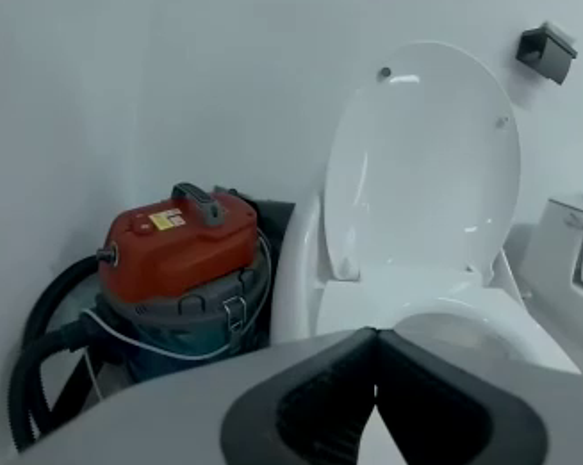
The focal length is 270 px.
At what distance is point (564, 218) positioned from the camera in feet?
1.808

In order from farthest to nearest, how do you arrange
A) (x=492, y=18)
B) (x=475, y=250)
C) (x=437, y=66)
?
(x=492, y=18) > (x=475, y=250) > (x=437, y=66)

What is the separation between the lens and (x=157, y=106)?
69.3 centimetres

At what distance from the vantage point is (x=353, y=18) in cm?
55.9

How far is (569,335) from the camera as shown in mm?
533

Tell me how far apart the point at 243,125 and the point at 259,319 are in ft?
1.595

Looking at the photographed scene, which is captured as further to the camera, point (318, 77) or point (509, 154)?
point (318, 77)

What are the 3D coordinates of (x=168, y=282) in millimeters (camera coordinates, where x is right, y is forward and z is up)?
(-193, 428, -78)

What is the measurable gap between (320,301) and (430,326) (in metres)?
0.199

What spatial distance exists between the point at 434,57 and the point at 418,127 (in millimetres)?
123

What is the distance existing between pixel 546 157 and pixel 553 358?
32.39 inches

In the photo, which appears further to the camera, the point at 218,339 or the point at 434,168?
the point at 218,339

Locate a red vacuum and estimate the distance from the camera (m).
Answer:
[180,255], 0.441 m

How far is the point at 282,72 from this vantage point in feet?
2.092

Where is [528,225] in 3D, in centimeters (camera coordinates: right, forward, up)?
(89.3, 77.1, 0.5)

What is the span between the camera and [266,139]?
71.6 cm

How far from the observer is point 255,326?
534mm

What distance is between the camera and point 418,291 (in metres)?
0.376
